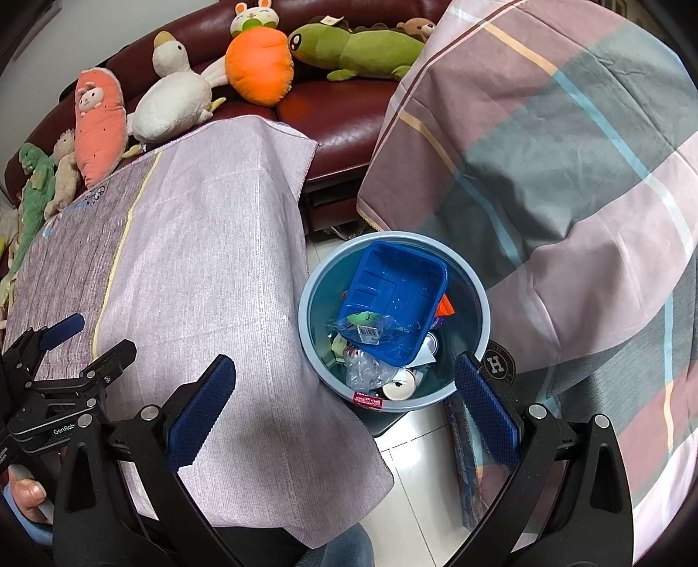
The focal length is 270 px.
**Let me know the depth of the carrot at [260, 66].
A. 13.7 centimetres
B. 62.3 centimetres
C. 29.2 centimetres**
B. 62.3 centimetres

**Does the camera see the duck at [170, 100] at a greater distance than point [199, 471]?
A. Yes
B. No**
A. Yes

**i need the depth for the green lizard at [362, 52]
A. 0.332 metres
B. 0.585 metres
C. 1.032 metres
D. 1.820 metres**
B. 0.585 metres

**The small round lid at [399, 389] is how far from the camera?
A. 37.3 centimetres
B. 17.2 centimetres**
A. 37.3 centimetres

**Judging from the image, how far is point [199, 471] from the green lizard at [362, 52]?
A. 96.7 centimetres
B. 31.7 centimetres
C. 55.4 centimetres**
A. 96.7 centimetres

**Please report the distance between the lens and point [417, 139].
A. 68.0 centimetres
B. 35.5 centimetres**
B. 35.5 centimetres

